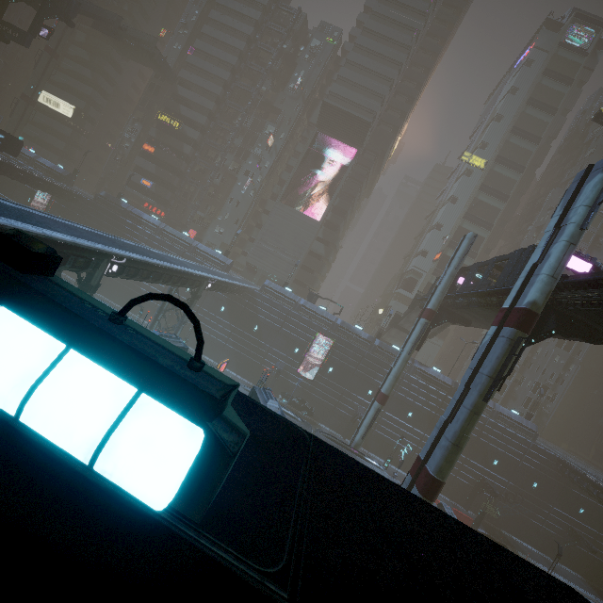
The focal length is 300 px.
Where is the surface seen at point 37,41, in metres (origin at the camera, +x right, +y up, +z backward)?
(-62.13, 61.02, -70.88)

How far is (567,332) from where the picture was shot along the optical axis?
14.7 m

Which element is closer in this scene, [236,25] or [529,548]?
[529,548]

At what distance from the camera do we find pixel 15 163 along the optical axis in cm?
3725

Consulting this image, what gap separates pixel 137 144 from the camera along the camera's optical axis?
58.7 m

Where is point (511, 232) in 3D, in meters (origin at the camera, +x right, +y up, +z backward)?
(51.89, 17.14, -74.62)

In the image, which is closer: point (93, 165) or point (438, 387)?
point (438, 387)

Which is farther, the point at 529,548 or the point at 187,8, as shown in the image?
the point at 187,8

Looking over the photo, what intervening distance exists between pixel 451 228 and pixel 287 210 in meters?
32.6

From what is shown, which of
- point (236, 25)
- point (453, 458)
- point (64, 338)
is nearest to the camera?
point (64, 338)

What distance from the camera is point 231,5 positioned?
180ft

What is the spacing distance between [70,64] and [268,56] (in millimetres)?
39971

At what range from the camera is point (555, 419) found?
66000mm

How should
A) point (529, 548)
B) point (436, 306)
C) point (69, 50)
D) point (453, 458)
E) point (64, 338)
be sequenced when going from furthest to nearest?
point (69, 50)
point (529, 548)
point (436, 306)
point (453, 458)
point (64, 338)

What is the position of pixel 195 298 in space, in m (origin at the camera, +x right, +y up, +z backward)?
(-10.68, 0.33, -30.38)

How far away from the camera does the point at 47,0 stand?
35094mm

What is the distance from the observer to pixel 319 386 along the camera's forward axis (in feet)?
138

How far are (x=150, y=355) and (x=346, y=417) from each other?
44.2m

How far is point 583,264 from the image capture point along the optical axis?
60.5ft

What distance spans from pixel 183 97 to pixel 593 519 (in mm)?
89794

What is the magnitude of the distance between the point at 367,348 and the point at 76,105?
7197 cm

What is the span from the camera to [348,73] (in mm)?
50875

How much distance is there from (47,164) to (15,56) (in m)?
45.5
